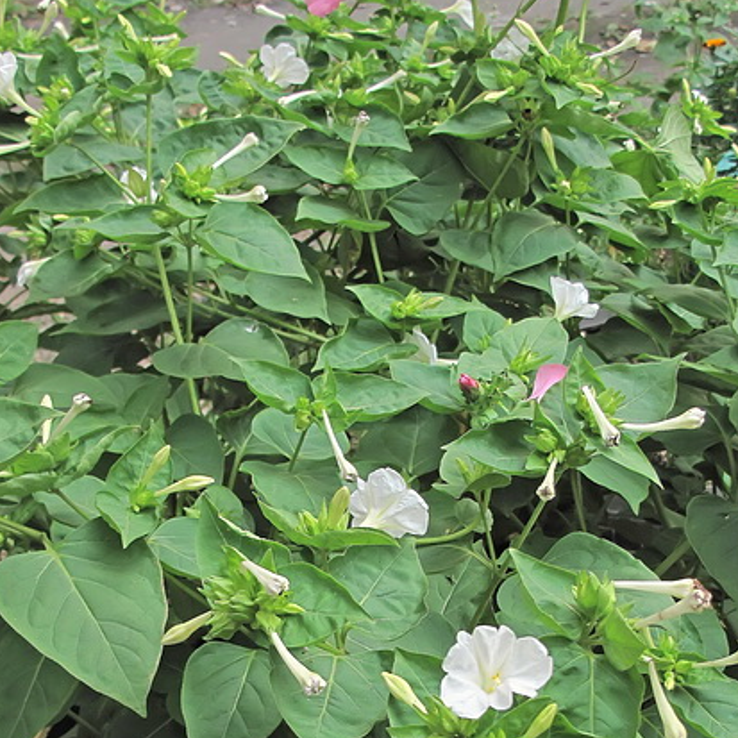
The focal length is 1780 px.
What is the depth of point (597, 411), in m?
0.659
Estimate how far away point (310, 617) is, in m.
0.610
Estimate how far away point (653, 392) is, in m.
0.729
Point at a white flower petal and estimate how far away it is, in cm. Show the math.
Location: (492, 670)
Opposite edges: (442, 687), (547, 653)
Apparent span = √((547 - 442)² + (687 - 653)²) = 110 px
True span ≈ 3.5 cm
Depth = focal length · true span / apparent span = 1780 · 3.5 / 110 = 56.6 cm
